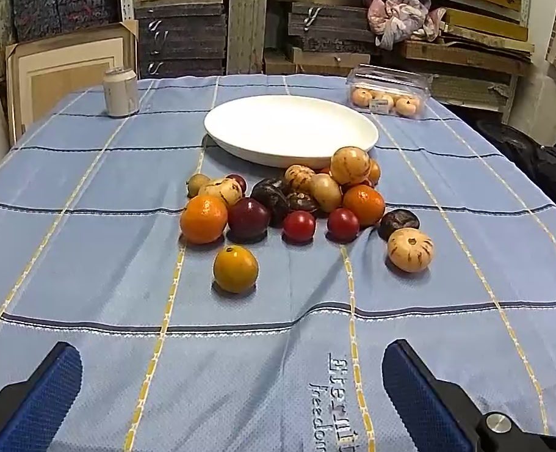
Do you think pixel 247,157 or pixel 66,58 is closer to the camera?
pixel 247,157
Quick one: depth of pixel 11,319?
around 25.9 cm
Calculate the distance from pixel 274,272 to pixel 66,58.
around 152.1 cm
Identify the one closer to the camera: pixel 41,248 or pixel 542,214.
pixel 41,248
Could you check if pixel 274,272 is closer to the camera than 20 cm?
nope
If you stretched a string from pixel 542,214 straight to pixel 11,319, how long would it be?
around 65.1 cm
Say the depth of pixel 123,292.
around 30.2 cm
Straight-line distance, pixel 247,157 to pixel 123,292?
around 23.9 cm
